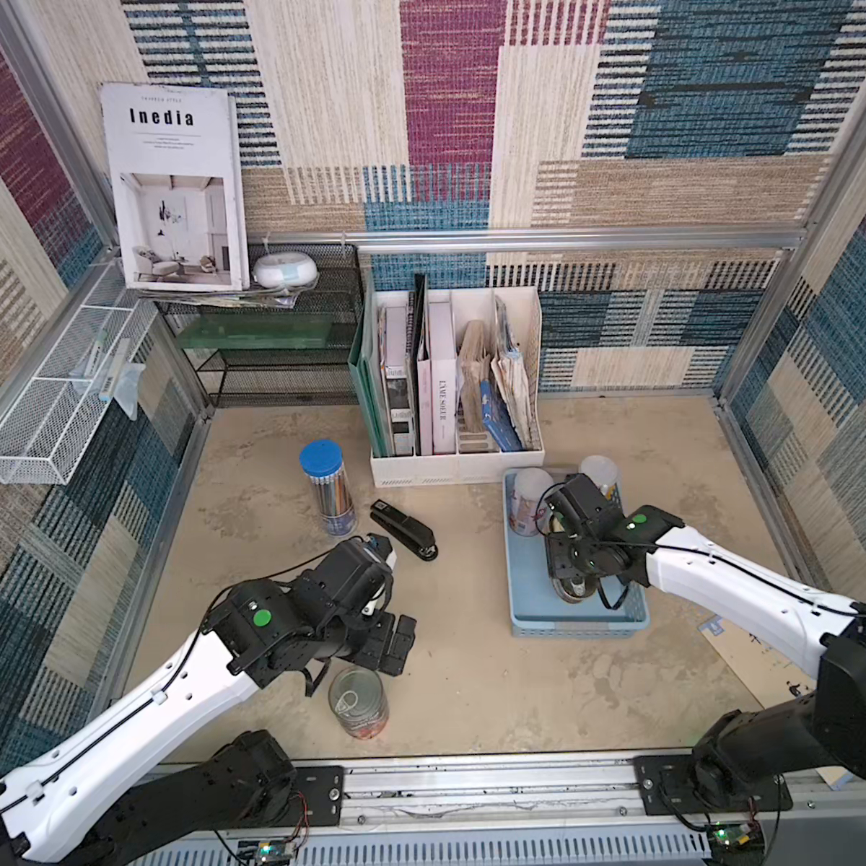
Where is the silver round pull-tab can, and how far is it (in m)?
(356, 696), 0.735 m
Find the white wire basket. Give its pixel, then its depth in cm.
(73, 390), 76.6 cm
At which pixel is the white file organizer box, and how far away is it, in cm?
(458, 377), 95.7 cm
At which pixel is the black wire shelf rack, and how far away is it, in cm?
(269, 347), 97.0 cm
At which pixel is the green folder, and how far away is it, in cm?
(366, 357), 84.7 cm
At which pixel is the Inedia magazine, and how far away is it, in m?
(182, 221), 0.798 m
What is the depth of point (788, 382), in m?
1.05
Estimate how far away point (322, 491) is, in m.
0.90
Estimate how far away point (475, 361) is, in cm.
101.8
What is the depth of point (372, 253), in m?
1.01
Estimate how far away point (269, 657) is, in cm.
46.7
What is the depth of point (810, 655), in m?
0.46
